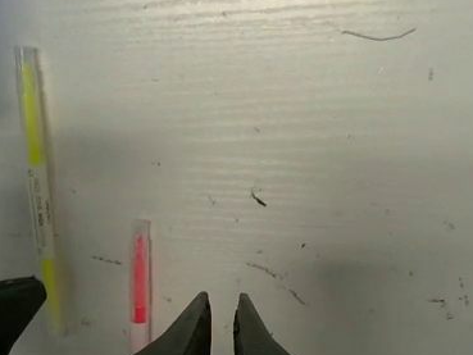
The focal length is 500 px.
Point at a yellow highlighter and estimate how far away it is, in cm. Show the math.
Position in the image: (31, 101)
Opposite edges: (25, 47), (55, 334)
Size in the image = √((55 − 25)² + (334 − 47)²) = 289 px
True size ≈ 14.8 cm
Distance from the camera = focal length × true size / size in the image = 500 × 14.8 / 289 = 25.6 cm
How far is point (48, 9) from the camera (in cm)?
22.0
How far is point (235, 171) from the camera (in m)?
0.231
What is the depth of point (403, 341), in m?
0.245
